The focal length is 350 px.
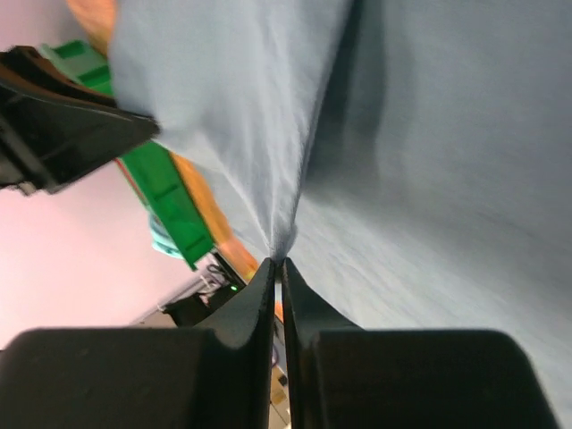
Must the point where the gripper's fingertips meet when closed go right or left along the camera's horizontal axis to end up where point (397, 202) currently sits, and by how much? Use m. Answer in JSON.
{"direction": "right", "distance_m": 0.045}

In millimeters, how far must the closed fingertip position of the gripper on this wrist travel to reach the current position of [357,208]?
43

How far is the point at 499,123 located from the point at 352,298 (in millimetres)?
166

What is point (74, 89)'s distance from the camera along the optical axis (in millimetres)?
256

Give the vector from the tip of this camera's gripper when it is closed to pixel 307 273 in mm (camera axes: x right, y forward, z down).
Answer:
(21, 130, 28)

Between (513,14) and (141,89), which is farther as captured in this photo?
(141,89)

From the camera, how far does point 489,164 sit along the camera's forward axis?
91 mm

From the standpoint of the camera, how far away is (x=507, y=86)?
0.08 m

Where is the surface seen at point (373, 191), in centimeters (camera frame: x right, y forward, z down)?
(3.7, 14.1, -0.9)

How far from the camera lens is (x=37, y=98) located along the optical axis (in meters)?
0.22

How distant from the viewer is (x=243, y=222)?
1.112 feet

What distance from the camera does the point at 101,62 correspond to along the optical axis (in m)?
0.45

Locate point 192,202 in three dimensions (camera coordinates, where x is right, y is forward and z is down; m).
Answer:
(-0.146, 0.568, -0.017)

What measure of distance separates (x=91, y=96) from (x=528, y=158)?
0.28 metres

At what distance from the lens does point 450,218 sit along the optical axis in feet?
0.37

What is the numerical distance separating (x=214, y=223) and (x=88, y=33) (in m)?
0.33

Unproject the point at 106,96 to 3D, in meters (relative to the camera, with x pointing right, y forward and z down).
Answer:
(-0.135, 0.264, -0.089)

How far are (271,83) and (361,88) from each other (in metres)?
0.04

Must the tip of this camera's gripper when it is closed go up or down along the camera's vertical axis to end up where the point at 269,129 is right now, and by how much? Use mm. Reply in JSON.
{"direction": "up", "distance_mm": 59}

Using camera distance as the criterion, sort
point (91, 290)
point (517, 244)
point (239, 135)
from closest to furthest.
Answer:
point (517, 244) < point (239, 135) < point (91, 290)

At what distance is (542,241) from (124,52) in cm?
24.4

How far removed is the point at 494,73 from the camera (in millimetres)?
77

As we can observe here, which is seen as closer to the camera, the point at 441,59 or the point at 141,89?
the point at 441,59

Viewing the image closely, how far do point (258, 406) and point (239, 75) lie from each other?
13.8 centimetres

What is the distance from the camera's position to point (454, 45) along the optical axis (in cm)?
8.0

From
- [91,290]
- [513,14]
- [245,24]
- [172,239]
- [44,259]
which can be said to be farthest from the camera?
[91,290]
